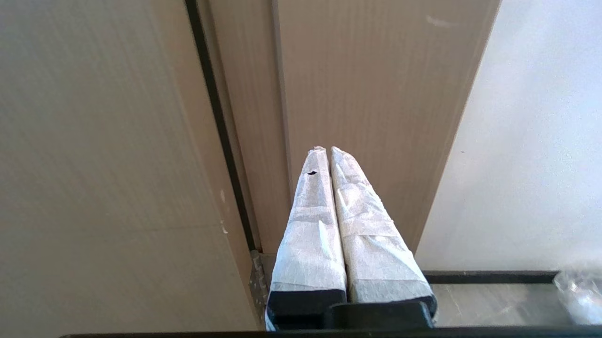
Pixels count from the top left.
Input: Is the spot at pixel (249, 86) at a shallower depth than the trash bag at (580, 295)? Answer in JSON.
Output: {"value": true}
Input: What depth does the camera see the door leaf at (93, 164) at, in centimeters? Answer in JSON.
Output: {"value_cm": 32.3}
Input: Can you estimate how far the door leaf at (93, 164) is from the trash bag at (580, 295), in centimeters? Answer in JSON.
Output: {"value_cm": 107.5}
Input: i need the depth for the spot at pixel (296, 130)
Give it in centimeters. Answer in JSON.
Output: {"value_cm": 35.2}
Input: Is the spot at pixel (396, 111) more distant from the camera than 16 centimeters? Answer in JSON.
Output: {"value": true}
